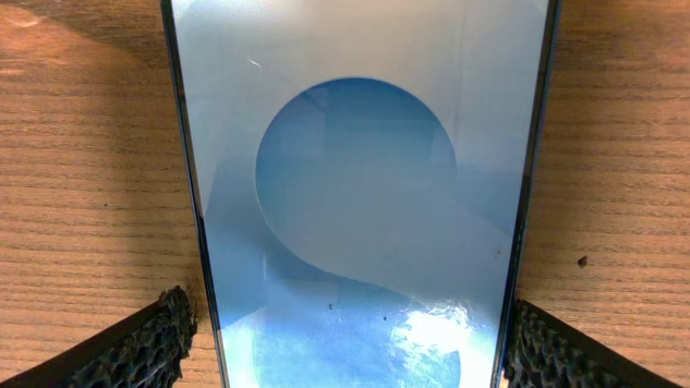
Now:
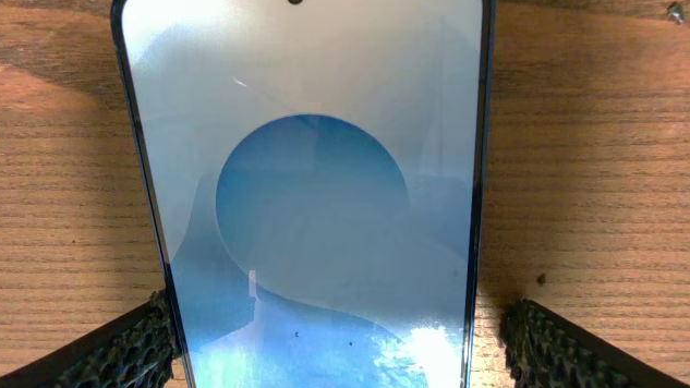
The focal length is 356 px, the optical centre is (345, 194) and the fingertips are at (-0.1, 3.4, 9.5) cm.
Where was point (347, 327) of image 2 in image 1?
[382, 301]
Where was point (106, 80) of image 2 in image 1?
[145, 36]
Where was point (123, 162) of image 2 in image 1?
[159, 124]
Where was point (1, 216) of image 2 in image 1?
[34, 176]
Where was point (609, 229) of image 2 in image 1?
[659, 212]
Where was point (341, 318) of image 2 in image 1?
[377, 291]
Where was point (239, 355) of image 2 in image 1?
[270, 326]
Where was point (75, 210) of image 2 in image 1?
[108, 173]
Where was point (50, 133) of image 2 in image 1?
[86, 91]
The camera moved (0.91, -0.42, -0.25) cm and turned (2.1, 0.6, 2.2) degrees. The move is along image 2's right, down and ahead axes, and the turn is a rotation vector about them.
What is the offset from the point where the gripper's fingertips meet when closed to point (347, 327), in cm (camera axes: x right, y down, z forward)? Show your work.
Same point in image 1: (382, 301)
Lens distortion: small
Without the rotation = (382, 301) rotated by (-2.1, -0.6, -2.2) degrees = (383, 314)
Parallax in x = 383 − 347 = 36 px
Pixels from centre = 383 − 345 = 38 px
Depth = (focal length × move right − pixels from centre × move ahead) / parallax = (356 × 0.91 − 38 × (-0.25)) / 36 = (323.96 − (-9.5)) / 36 = 333.46 / 36 = 9.3 cm
Right of the camera = (x − centre x) × depth / focal length = (347 − 345) × 9.3 / 356 = 0.1 cm
Down from the camera = (y − centre y) × depth / focal length = (327 − 194) × 9.3 / 356 = 3.5 cm
From the fingertips = (right, down, depth) − fingertips = (0.1, 3.5, 9.3) − (-0.1, 3.4, 9.5) = (0.2, 0.1, -0.2) cm
Would the fingertips close on that exact spot? yes
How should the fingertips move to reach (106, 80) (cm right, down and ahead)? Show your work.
Same point in image 1: (145, 36)
Lens distortion: small
Without the rotation = (145, 36) rotated by (-2.1, -0.6, -2.2) degrees = (137, 58)
Parallax in x = 137 − 106 = 31 px
Pixels from centre = 137 − 345 = -208 px
Depth = (focal length × move right − pixels from centre × move ahead) / parallax = (356 × 0.91 − (-208) × (-0.25)) / 31 = (323.96 − 52) / 31 = 271.96 / 31 = 8.8 cm
Right of the camera = (x − centre x) × depth / focal length = (106 − 345) × 8.8 / 356 = -5.9 cm
Down from the camera = (y − centre y) × depth / focal length = (80 − 194) × 8.8 / 356 = -2.8 cm
From the fingertips = (right, down, depth) − fingertips = (-5.9, -2.8, 8.8) − (-0.1, 3.4, 9.5) = (-5.8, -6.2, -0.7) cm
Would the fingertips close on that exact spot? no
